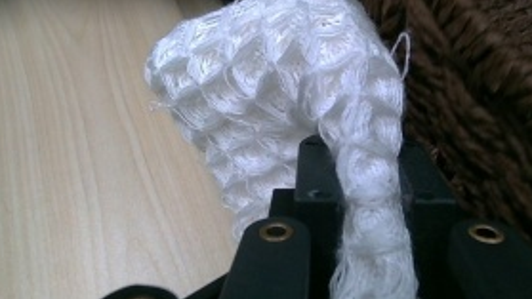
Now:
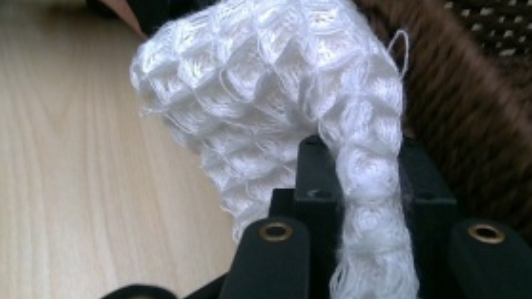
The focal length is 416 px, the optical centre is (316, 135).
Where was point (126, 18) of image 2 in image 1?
out of view
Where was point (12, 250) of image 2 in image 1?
[57, 122]
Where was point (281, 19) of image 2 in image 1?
moved
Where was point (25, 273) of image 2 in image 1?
[69, 136]
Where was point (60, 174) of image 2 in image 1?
[85, 72]
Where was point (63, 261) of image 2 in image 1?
[96, 127]
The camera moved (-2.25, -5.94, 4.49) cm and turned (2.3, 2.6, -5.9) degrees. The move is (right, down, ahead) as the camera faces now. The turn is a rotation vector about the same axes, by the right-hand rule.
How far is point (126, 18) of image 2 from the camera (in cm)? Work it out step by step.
Same point in image 1: out of view, so can't triangulate
Depth by eye: about 19.5 cm
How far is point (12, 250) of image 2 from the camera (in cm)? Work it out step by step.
Same point in image 1: (57, 122)
Lens distortion: small
Corrected for the turn = (57, 122) rotated by (-2.3, -2.6, 5.9) degrees = (32, 110)
Shift in y = 110 - 250 = -140 px
Pixels from centre = 110 - 135 = -25 px
Depth = (focal length * move down - pixels from centre * move ahead) / shift = (416 * (-5.94) - (-25) * 4.49) / (-140) = (-2471.04 - (-112.25)) / (-140) = -2358.79 / (-140) = 16.8 cm
